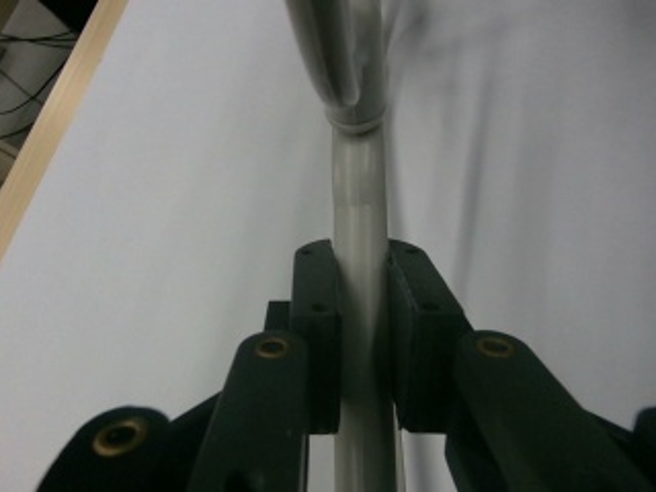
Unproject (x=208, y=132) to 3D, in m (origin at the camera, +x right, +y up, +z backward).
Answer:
(-0.082, 0.077, -0.300)

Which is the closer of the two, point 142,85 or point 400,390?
point 400,390

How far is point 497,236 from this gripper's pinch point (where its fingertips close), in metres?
0.109

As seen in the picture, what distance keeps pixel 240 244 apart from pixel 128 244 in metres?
0.089

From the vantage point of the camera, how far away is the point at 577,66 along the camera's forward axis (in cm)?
21.5

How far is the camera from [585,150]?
7.78 inches

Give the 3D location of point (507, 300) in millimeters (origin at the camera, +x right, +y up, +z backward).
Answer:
(75, -23, -186)

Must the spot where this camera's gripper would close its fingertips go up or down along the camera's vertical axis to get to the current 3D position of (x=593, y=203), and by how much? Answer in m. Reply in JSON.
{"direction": "up", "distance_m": 0.025}

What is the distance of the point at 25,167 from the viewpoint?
413 millimetres

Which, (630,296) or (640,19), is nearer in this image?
(630,296)

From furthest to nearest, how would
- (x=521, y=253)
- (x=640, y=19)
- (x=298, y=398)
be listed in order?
1. (x=640, y=19)
2. (x=521, y=253)
3. (x=298, y=398)

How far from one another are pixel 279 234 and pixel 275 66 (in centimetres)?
12.8

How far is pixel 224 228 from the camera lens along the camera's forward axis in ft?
0.858

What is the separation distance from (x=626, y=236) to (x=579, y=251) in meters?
0.018

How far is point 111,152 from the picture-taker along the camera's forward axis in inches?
13.18

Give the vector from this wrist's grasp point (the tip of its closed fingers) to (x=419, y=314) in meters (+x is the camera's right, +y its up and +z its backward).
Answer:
(0.008, -0.004, 0.038)

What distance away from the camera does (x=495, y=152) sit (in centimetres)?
21.4

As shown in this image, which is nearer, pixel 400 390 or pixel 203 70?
pixel 400 390

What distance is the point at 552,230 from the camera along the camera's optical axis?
0.624 feet

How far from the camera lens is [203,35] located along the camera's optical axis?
0.347 m

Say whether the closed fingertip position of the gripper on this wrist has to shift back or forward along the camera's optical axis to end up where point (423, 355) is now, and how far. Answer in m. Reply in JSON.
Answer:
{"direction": "back", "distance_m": 0.036}

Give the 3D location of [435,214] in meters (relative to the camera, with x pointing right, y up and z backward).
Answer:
(0.051, 0.015, -0.214)

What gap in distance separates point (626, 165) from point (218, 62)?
269 millimetres

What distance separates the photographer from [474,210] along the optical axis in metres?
0.207

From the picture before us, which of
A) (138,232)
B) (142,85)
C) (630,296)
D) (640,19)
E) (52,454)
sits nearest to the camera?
(630,296)

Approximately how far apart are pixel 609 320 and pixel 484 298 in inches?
1.79

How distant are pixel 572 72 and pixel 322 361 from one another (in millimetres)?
208
